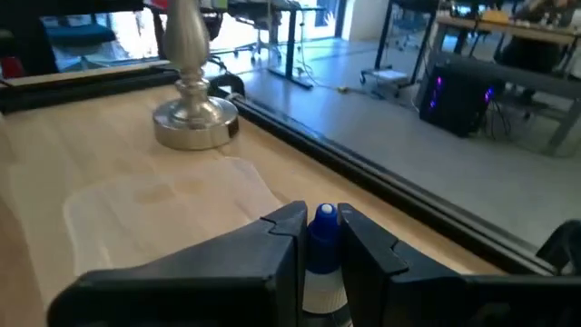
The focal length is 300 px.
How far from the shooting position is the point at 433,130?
8.564 ft

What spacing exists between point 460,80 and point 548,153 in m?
0.934

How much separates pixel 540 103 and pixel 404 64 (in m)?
1.699

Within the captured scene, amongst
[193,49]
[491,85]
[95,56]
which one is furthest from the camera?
[95,56]

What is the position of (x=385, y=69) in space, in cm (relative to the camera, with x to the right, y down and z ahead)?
(109.4, -118.8, 365.5)

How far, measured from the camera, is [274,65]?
3.722m

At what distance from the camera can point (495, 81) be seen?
2322 mm

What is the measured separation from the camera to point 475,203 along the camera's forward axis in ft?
5.838

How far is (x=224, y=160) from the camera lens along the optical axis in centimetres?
40.1

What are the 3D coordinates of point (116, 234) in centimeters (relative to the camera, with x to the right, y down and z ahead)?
(-17.3, 6.6, 28.1)

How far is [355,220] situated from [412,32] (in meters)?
4.684

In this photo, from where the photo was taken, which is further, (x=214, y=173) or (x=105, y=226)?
(x=214, y=173)

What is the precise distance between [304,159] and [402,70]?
3.667 metres

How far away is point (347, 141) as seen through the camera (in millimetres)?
2309

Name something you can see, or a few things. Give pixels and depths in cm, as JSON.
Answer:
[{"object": "blue-capped food coloring bottle", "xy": [324, 250], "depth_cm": 9.3}]

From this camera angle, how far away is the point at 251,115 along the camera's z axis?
0.500 m

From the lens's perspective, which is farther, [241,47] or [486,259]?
[241,47]

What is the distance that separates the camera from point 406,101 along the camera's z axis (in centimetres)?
318.1
